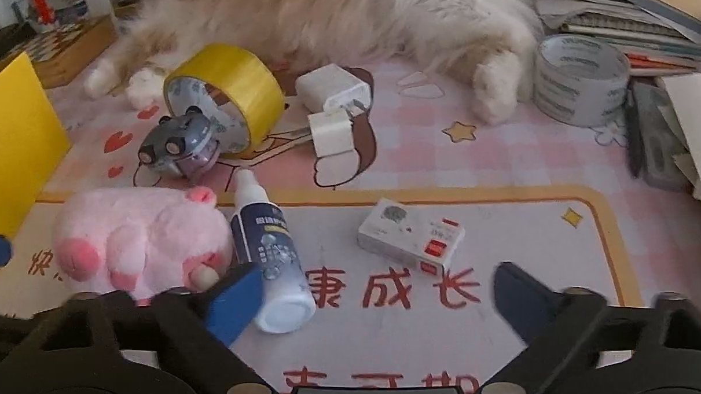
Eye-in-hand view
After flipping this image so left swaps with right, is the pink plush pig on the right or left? Right
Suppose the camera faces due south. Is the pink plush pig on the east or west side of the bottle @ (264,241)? East
